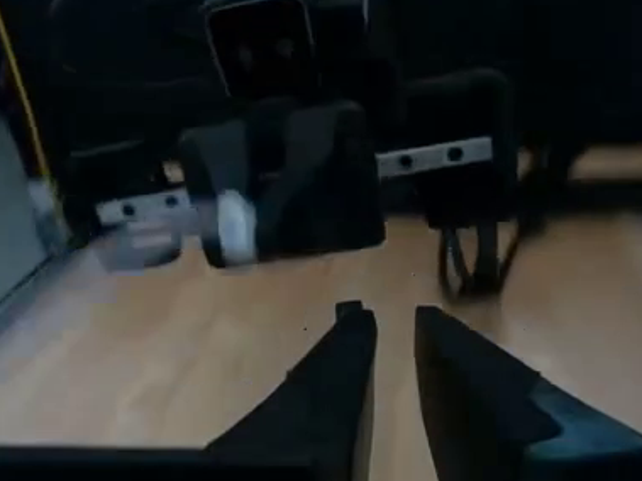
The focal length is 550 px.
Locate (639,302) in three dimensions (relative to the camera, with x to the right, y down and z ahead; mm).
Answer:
(287, 56, 482)

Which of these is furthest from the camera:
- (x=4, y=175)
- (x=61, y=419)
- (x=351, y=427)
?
(x=4, y=175)

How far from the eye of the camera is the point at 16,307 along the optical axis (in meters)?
0.574

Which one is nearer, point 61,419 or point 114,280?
point 61,419

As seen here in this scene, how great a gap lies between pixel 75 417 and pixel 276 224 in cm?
32.1

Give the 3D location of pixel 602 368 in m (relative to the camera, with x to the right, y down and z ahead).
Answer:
(0.218, 0.099, 0.418)

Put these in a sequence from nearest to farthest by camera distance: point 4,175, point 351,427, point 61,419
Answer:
point 351,427
point 61,419
point 4,175

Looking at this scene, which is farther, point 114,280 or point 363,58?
point 114,280

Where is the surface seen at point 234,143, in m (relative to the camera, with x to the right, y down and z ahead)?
(-0.036, -0.041, 0.229)

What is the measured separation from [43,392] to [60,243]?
0.212 meters

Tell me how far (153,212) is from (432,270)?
1.207 ft

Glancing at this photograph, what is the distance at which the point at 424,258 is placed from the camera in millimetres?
582

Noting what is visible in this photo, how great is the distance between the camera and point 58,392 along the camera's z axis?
0.466 metres

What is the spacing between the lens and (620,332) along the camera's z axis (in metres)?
0.450

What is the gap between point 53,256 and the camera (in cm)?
63.2

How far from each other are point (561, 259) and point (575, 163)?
0.234 m

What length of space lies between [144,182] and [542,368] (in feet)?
1.088

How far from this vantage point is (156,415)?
428 mm

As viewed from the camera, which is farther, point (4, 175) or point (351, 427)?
point (4, 175)

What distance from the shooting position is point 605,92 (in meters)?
0.726

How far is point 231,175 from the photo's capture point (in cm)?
22.8

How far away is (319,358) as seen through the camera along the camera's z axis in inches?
3.18

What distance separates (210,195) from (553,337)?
1.125 feet
